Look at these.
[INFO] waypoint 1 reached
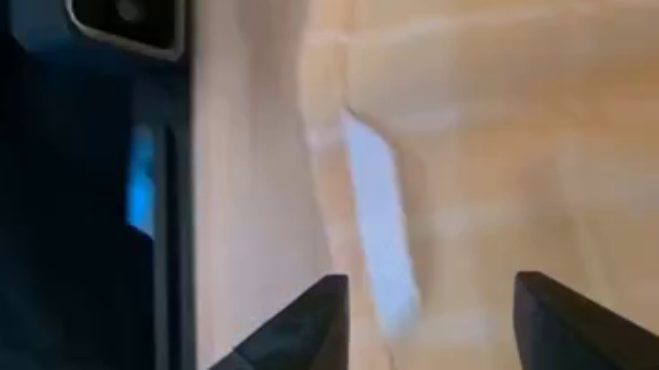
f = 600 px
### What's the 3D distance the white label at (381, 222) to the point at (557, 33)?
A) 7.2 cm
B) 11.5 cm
A) 7.2 cm

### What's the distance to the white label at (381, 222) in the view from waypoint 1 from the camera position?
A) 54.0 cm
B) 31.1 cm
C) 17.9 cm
C) 17.9 cm

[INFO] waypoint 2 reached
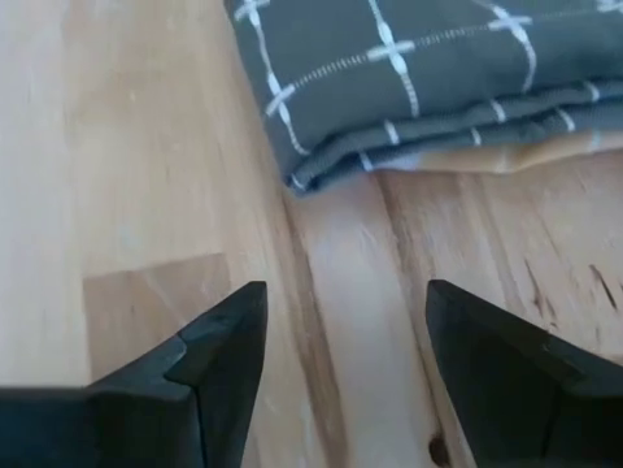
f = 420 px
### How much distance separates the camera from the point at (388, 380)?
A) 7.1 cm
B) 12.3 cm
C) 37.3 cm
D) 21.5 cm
B) 12.3 cm

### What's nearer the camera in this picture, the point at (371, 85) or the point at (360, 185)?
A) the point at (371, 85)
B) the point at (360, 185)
A) the point at (371, 85)

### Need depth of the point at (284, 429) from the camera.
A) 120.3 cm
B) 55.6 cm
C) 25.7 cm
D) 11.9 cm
D) 11.9 cm

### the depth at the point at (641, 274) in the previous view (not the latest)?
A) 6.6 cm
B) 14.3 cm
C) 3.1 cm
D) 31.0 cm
B) 14.3 cm

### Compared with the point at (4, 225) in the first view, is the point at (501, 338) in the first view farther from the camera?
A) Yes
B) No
B) No

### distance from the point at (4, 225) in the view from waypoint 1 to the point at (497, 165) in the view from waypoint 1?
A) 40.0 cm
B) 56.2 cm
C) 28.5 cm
A) 40.0 cm

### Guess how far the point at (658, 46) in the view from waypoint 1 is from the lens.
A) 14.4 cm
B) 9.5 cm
A) 14.4 cm

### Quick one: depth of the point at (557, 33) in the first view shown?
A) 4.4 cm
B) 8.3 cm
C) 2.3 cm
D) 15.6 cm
D) 15.6 cm

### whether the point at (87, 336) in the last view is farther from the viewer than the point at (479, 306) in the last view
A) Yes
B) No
A) Yes

